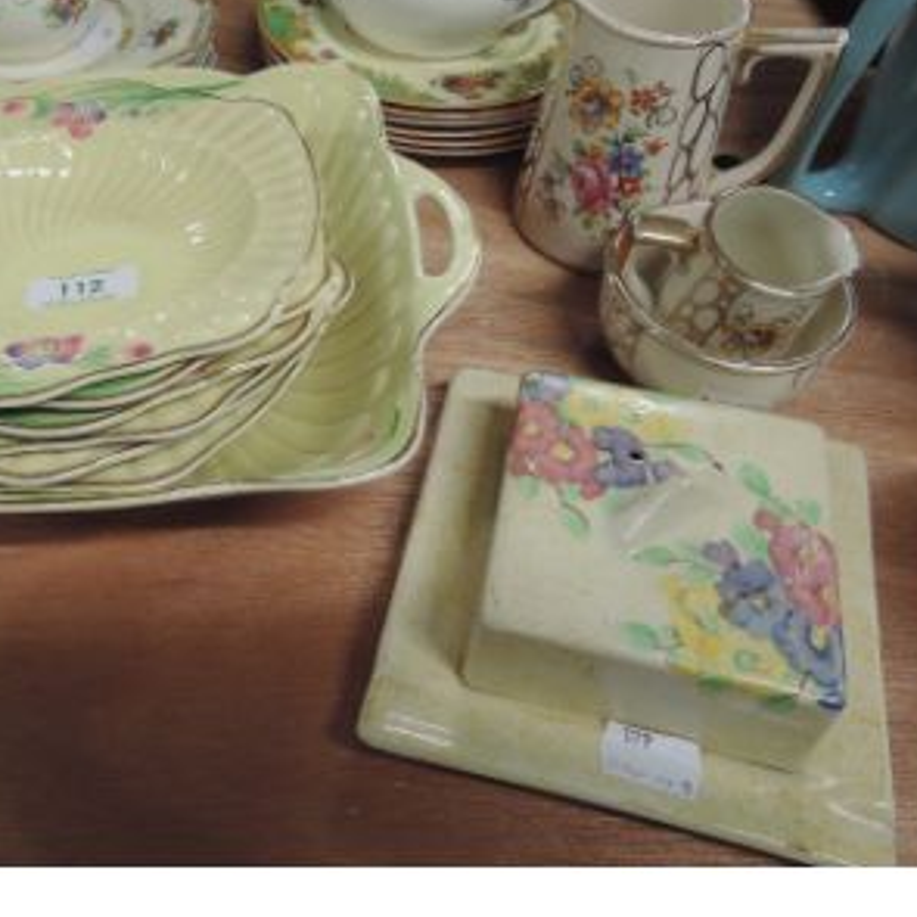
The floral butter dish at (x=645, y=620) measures 6.6 inches across.
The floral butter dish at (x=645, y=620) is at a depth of 22.5 inches.
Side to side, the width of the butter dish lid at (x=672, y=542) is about 4.1 inches.
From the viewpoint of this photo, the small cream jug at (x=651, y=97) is 27.0 inches away.
